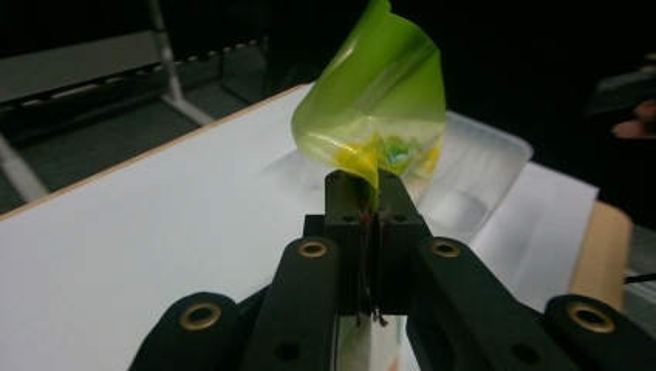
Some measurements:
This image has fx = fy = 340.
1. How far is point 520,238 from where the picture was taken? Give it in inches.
About 15.1 in.
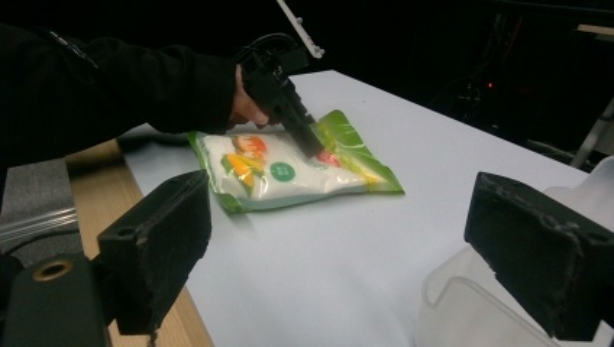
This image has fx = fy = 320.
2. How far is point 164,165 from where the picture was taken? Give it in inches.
About 14.6 in.
